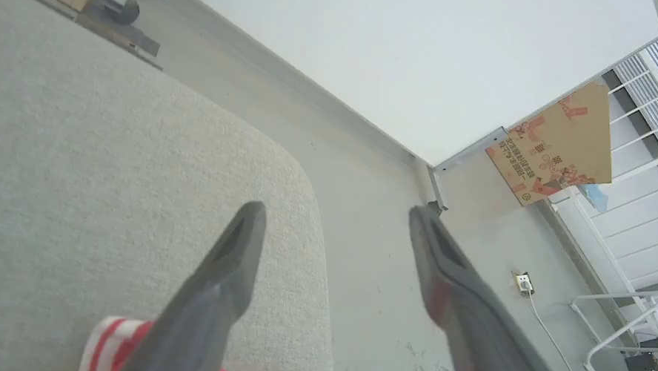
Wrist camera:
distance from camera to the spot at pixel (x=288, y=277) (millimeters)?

roughly 278 millimeters

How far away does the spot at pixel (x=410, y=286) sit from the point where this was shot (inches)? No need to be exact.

roughly 36 inches

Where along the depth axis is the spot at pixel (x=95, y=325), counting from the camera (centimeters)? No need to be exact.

roughly 17 centimeters

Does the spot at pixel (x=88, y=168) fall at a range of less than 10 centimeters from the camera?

no

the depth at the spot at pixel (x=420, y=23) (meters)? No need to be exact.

roughly 0.81 meters

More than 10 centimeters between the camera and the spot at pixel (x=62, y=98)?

yes

